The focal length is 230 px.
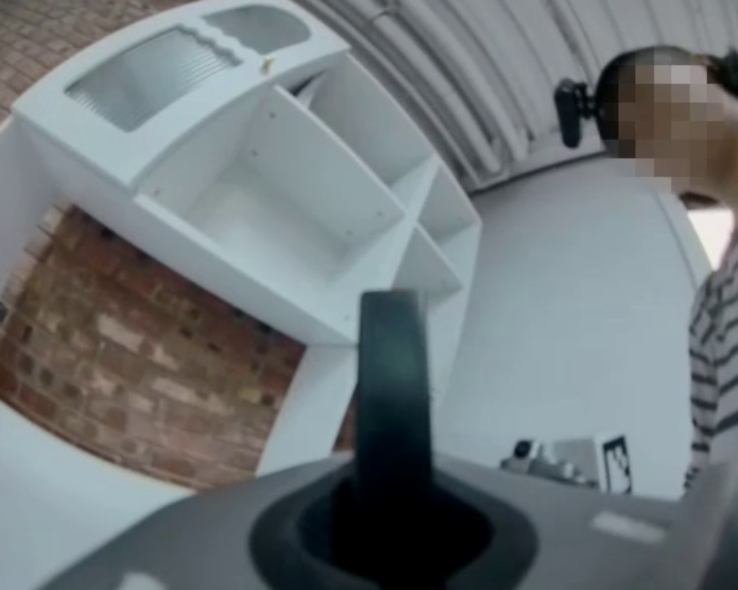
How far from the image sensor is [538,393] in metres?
0.623

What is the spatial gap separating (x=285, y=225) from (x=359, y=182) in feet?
0.742

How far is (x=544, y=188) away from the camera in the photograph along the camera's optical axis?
1.120 meters

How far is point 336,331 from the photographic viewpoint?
0.382m

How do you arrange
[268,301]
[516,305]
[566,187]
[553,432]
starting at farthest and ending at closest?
[566,187] > [516,305] > [553,432] > [268,301]

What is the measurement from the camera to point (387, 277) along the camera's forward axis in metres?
0.462

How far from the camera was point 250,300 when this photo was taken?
1.326 feet

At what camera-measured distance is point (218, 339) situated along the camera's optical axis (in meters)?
0.506

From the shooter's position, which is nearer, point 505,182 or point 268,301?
point 268,301

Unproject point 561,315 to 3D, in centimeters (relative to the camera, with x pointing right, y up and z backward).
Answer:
(71.4, -5.4, -71.3)

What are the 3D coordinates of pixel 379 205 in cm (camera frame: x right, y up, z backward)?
(2.4, 20.8, -53.7)

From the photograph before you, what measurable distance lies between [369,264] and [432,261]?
0.205m

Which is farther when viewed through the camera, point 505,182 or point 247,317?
point 505,182

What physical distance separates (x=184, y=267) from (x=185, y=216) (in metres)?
0.147

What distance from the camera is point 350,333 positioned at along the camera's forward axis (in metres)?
0.388

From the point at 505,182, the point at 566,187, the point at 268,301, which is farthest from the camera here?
the point at 505,182

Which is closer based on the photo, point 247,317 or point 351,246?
point 247,317

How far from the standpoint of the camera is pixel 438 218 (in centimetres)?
84.9

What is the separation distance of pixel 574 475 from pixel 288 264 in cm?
62.8

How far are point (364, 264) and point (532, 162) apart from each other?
1364mm

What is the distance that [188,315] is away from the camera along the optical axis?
47.2 centimetres

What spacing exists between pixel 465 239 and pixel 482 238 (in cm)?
54.8

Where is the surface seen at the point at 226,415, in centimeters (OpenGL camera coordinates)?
(-35.7, -28.2, -47.8)
